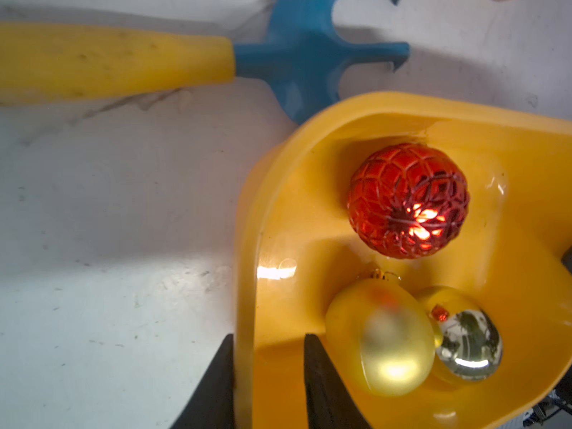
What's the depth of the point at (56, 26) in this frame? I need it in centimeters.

The camera is separated from the point at (56, 26) by 8.2 cm.

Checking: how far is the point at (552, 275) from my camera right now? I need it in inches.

The depth of the point at (552, 275) is 7.5 in.

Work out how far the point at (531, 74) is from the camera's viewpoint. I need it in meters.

The point at (531, 74) sits 0.202 m from the camera.

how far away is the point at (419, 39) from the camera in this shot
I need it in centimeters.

From where the picture was taken, the point at (419, 39) is about 15.5 cm away.

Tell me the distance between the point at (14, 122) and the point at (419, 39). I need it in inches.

In the real scene, the point at (14, 122) and the point at (419, 39) are separated by 8.5 in, point to point.

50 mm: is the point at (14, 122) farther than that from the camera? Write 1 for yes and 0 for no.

1

